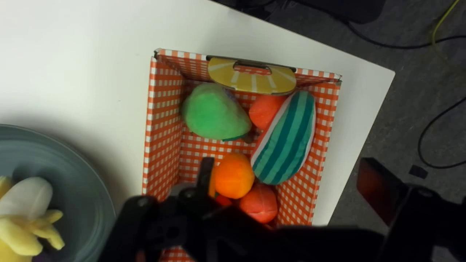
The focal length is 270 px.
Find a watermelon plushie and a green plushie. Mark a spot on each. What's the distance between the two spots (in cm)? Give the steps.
Watermelon plushie: pixel (287, 136), depth ≈ 26.7 cm
Green plushie: pixel (214, 113), depth ≈ 28.8 cm
Gap across the image ≈ 7.8 cm
Depth gap = 28.8 − 26.7 = 2.1 cm
Distance = √(gap across the image² + depth gap²) = √(7.8² + 2.1²) = 8.1 cm
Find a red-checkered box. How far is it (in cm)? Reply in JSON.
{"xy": [162, 123], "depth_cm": 27.8}
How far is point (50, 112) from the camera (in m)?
0.339
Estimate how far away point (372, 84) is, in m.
0.360
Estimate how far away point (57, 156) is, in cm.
34.4
